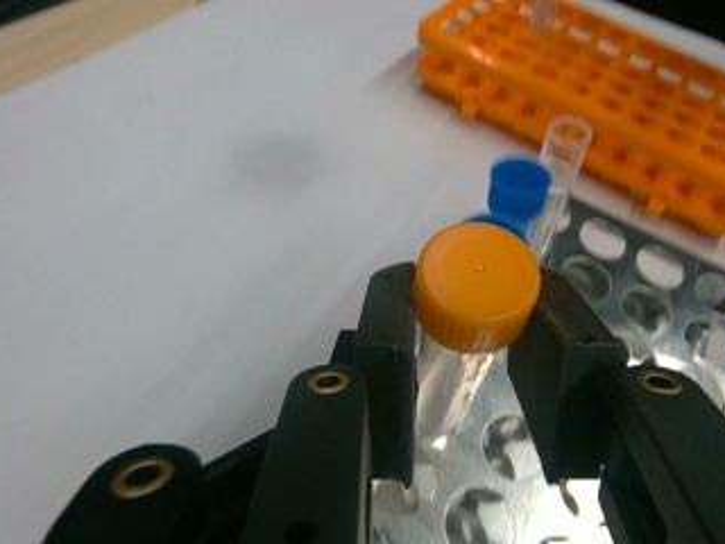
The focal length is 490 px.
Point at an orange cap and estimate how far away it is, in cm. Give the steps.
Location: (476, 268)
Edge pixels: (417, 263), (532, 312)
Apparent size = sqrt((532 - 417)^2 + (312 - 263)^2) = 125 px
Real size: about 2.1 cm
Depth = focal length * real size / apparent size = 490 * 2.1 / 125 = 8.2 cm
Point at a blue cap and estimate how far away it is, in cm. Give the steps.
Location: (519, 177)
Edge pixels: (489, 184), (548, 193)
Apparent size = sqrt((548 - 489)^2 + (193 - 184)^2) = 60 px
Real size: about 1.5 cm
Depth = focal length * real size / apparent size = 490 * 1.5 / 60 = 12.2 cm
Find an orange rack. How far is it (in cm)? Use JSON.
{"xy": [694, 141], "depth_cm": 28.8}
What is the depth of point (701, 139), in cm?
29.0
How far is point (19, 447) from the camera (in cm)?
18.4
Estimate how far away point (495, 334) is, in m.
0.08
